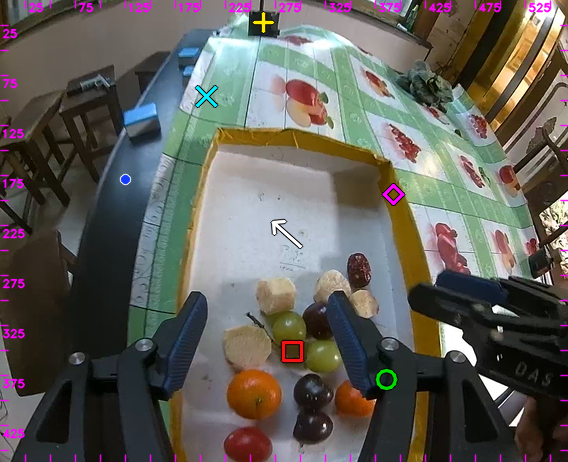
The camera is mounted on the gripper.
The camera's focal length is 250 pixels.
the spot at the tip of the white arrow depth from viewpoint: 214 mm.
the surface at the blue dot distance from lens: 203 mm.
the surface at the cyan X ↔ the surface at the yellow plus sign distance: 254 mm.
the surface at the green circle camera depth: 63 mm.
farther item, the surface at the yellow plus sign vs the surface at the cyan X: The surface at the yellow plus sign.
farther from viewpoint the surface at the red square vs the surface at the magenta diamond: The surface at the magenta diamond.
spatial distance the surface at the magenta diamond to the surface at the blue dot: 272 mm.
